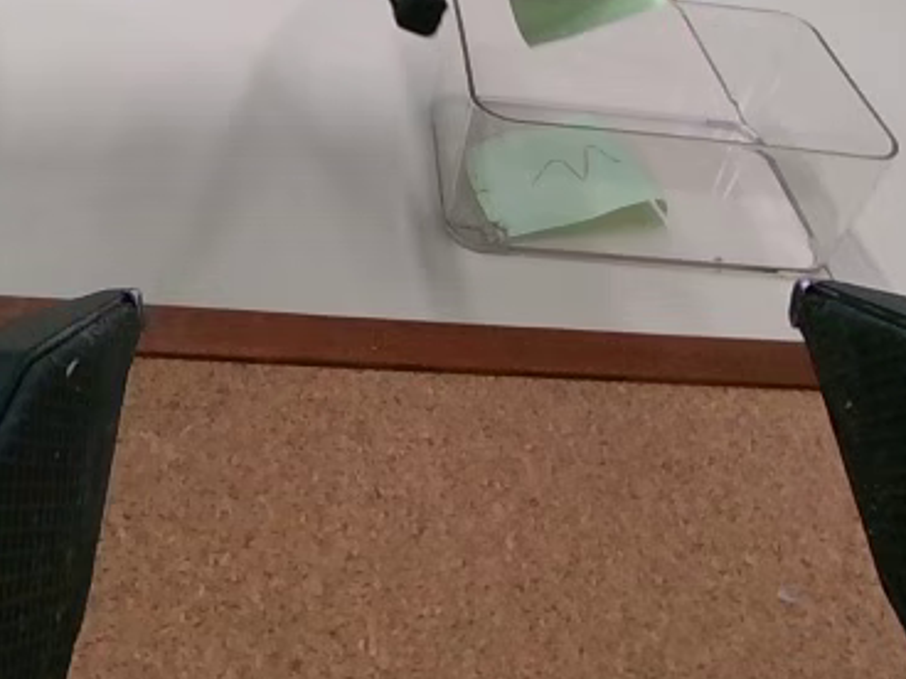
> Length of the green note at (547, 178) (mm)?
~61 millimetres
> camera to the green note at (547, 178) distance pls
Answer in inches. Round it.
~13 inches
